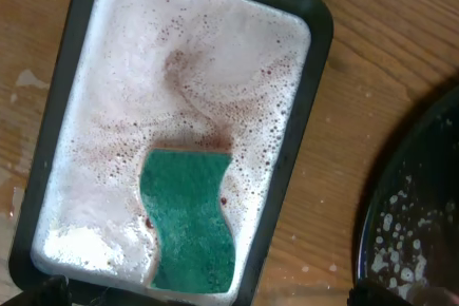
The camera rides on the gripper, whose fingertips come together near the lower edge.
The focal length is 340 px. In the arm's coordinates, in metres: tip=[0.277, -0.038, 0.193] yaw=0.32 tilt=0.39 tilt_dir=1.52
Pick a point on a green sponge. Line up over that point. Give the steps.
Green sponge: at (183, 173)
Spot straight below the gripper: (175, 194)
Error right in the picture ≈ 0.007 m
Error up in the picture ≈ 0.017 m
Picture right, in the arm's axes = (cos(yaw), sin(yaw)) = (cos(0.32), sin(0.32)) = (0.949, 0.315)
Picture up, in the arm's axes = (-sin(yaw), cos(yaw)) = (-0.315, 0.949)
Move = error right * picture right + error up * picture up = 0.007 * (0.949, 0.315) + 0.017 * (-0.315, 0.949) = (0.001, 0.018) m
New position = tip + move = (0.277, -0.038) + (0.001, 0.018) = (0.278, -0.020) m
Distance to move = sqrt(0.001^2 + 0.018^2) = 0.018 m
Already lined up (within 0.02 m)? 0.018 < 0.02, so yes
